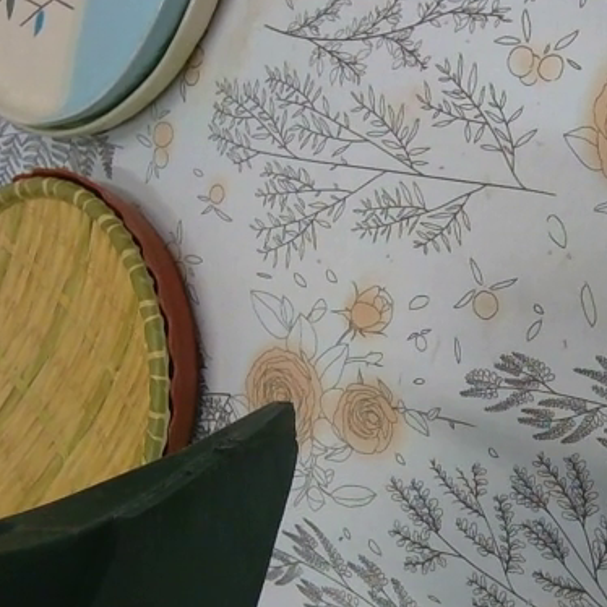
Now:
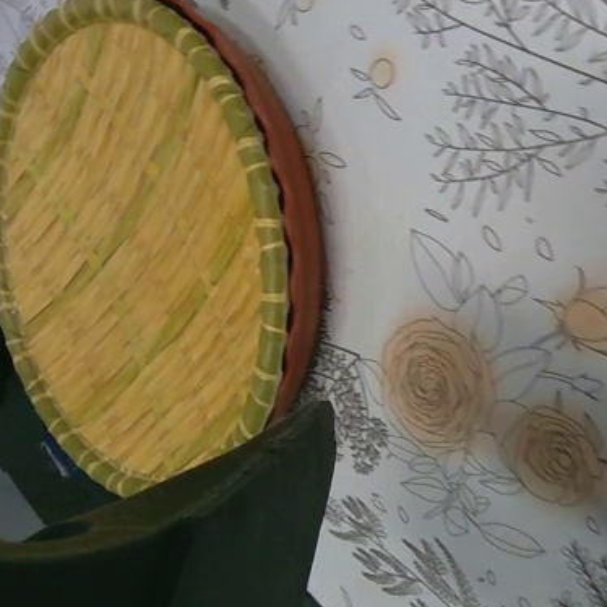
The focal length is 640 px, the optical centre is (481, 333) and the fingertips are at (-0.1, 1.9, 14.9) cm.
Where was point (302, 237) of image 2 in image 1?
[175, 312]
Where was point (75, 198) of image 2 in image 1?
[4, 339]
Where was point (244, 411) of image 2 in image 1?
[145, 451]
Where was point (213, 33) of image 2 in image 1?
[100, 191]
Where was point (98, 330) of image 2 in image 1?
[26, 441]
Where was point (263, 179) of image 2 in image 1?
[141, 274]
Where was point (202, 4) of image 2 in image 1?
[93, 178]
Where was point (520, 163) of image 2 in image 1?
[306, 226]
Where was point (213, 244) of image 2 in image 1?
[113, 339]
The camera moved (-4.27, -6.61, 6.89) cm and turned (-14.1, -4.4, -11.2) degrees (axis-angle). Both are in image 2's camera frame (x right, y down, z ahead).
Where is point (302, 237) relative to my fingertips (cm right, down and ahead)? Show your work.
Same point in image 1: (175, 312)
Lens distortion: small
Without the rotation = (175, 312) rotated by (14.1, 4.4, 11.2) degrees = (245, 98)
Disparity in y = 98 - 237 = -139 px
Pixels from centre = 98 - 333 = -235 px
Depth = (focal length × move down - pixels from centre × move ahead) / disparity = (640 × (-6.61) - (-235) × 6.89) / (-139) = (-4230.4 - (-1619.15)) / (-139) = -2611.25 / (-139) = 18.8 cm
Right of the camera = (x - centre x) × depth / focal length = (302 - 481) × 18.8 / 640 = -5.3 cm
Down from the camera = (y - centre y) × depth / focal length = (237 - 333) × 18.8 / 640 = -2.8 cm
Offset = (right, down, depth) - fingertips = (-5.3, -2.8, 18.8) - (-0.1, 1.9, 14.9) = (-5.2, -4.7, 3.9) cm
Would the fingertips close on that exact spot? no
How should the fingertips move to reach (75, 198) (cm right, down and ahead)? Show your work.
Same point in image 1: (4, 339)
Lens distortion: small
Without the rotation = (4, 339) rotated by (14.1, 4.4, 11.2) degrees = (80, 94)
Disparity in y = 94 - 198 = -104 px
Pixels from centre = 94 - 333 = -239 px
Depth = (focal length × move down - pixels from centre × move ahead) / disparity = (640 × (-6.61) - (-239) × 6.89) / (-104) = (-4230.4 - (-1646.71)) / (-104) = -2583.69 / (-104) = 24.8 cm
Right of the camera ≈ -15.9 cm
Down from the camera ≈ -5.3 cm
Offset = (right, down, depth) - fingertips = (-15.9, -5.3, 24.8) - (-0.1, 1.9, 14.9) = (-15.8, -7.2, 9.9) cm
Would the fingertips close on that exact spot? no
